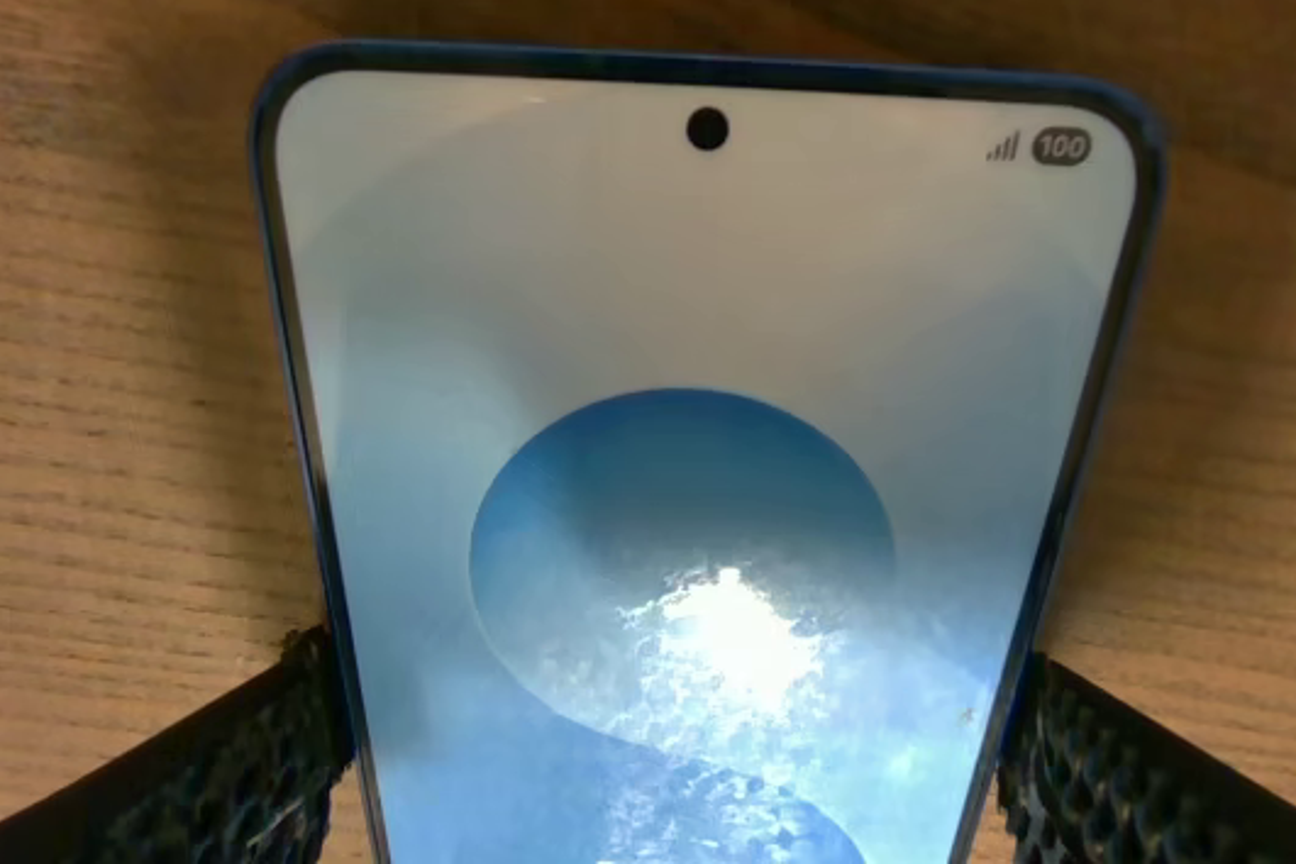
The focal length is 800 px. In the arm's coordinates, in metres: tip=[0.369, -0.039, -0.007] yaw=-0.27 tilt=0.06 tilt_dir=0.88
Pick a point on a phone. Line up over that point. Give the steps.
Phone: at (704, 298)
Going straight down, the gripper lands at: (671, 706)
Offset right in the image ≈ 0.002 m
Offset up in the image ≈ 0.051 m
Image right, in the arm's axes = (cos(yaw), sin(yaw)) = (cos(-0.27), sin(-0.27)) = (0.964, -0.267)
Image up, in the arm's axes = (-sin(yaw), cos(yaw)) = (0.267, 0.964)
Move = offset right · image right + offset up · image up = 0.002 · (0.964, -0.267) + 0.051 · (0.267, 0.964) = (0.016, 0.049) m
Goal = tip + move = (0.369, -0.039) + (0.016, 0.049) = (0.385, 0.010) m
Length of the move = √(0.016² + 0.049²) = 0.052 m
Lined up already (within 0.02 m)? 0.052 ≥ 0.02, so no
